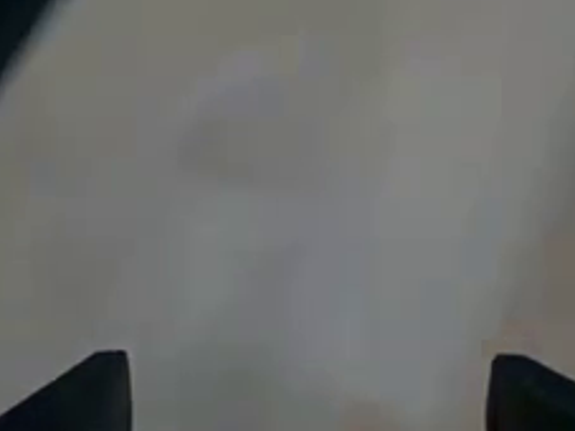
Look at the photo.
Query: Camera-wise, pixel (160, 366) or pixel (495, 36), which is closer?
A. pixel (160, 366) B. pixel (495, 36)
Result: A.
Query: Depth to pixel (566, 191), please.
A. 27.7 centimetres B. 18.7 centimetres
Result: B.
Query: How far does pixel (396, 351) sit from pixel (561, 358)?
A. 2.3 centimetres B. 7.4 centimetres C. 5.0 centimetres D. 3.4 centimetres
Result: D.
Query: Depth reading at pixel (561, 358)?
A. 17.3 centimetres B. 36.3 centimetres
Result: A.
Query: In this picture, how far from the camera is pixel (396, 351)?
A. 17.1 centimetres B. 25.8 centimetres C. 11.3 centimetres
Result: A.
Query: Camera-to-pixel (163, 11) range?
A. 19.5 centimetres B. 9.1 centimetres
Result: A.
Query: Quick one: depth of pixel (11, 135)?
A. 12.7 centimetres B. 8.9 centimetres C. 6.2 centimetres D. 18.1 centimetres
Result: D.
